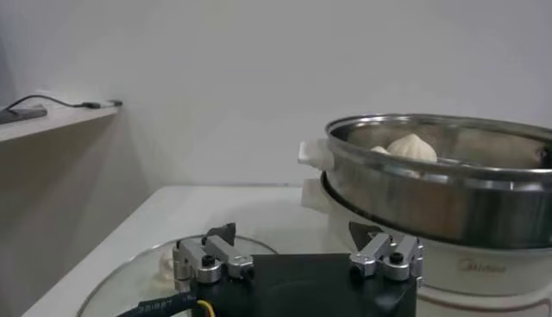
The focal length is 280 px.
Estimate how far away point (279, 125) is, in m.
0.703
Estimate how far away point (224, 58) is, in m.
0.659
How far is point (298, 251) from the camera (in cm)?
48.8
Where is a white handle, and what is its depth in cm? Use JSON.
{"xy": [315, 154], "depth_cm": 35.1}
